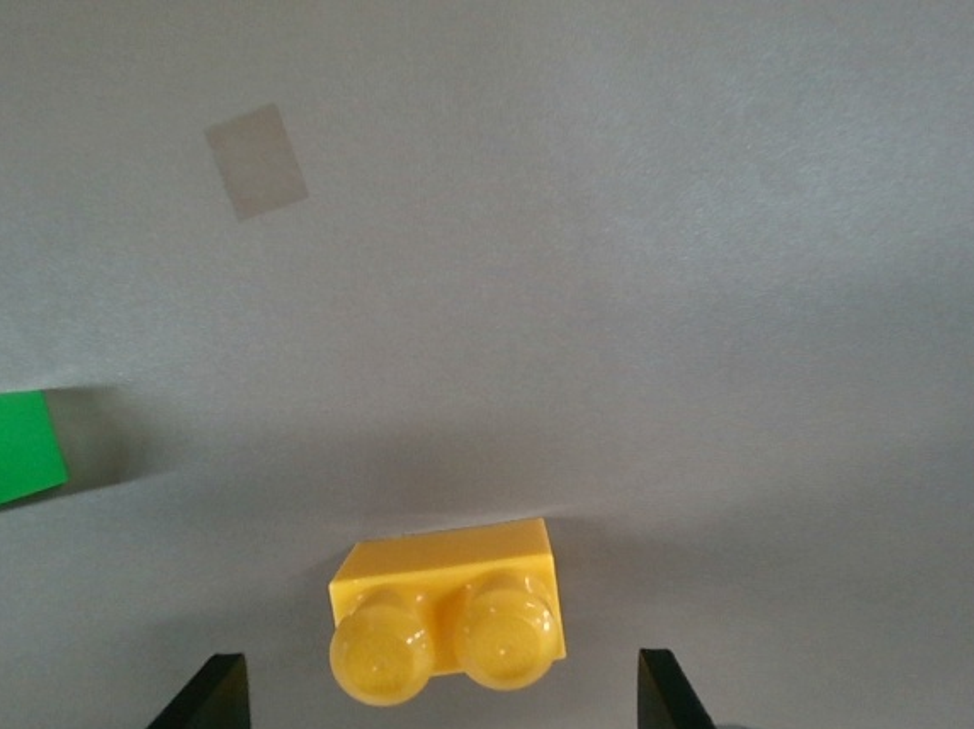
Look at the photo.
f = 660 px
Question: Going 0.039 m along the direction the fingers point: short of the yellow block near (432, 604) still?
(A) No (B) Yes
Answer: A

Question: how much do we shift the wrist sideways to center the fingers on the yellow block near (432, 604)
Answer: Left 0.005 m

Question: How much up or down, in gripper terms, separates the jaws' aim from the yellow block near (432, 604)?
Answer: Up 0.009 m

